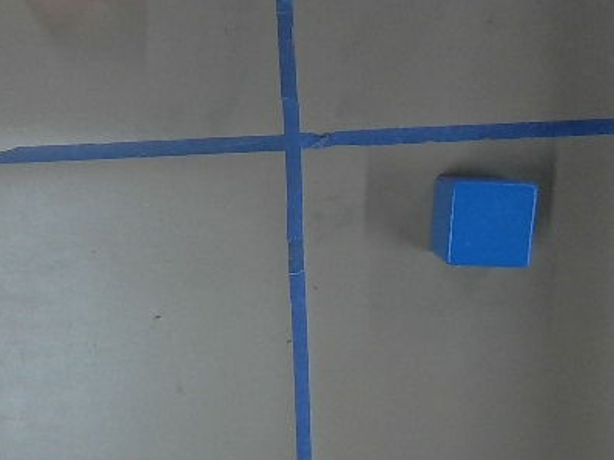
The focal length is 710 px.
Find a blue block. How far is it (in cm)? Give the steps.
Location: (482, 216)
Edges: (480, 266), (486, 180)
Apparent span = sqrt((486 - 480)^2 + (266 - 180)^2) = 86 px
Real span: about 5.0 cm
Depth = focal length * real span / apparent span = 710 * 5.0 / 86 = 41.3 cm
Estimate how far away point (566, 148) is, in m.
0.46
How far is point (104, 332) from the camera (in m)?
0.48
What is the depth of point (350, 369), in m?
0.48
